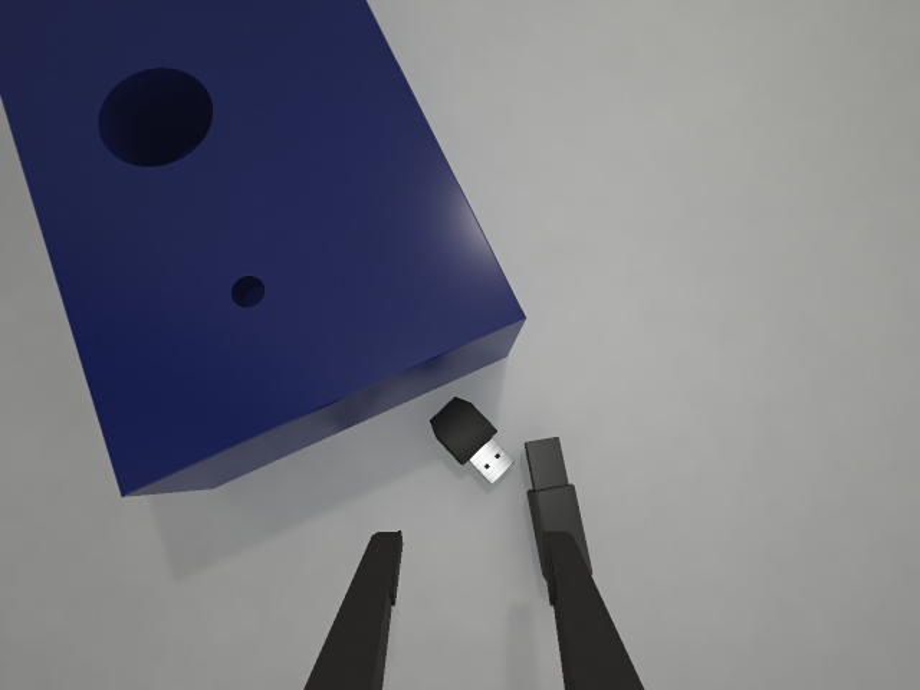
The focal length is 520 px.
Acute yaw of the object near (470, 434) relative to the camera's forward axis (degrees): 47
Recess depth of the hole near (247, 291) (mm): 10
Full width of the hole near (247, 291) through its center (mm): 10
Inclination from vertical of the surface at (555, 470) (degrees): 90
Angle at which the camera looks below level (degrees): 77
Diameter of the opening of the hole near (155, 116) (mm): 36
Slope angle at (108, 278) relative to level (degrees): 0
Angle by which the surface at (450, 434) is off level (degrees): 1
